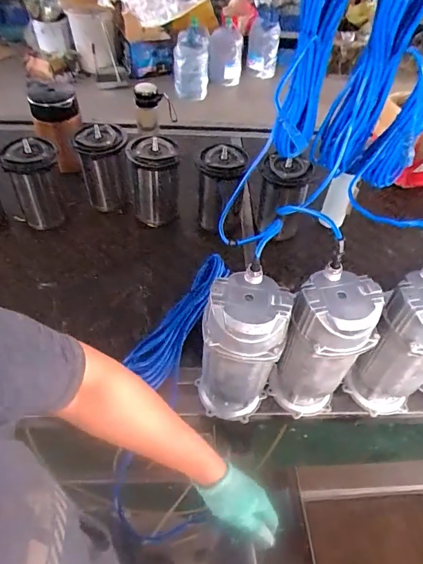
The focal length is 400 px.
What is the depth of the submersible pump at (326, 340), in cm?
69.3
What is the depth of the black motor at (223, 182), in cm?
106.5
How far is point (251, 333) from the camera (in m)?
0.628
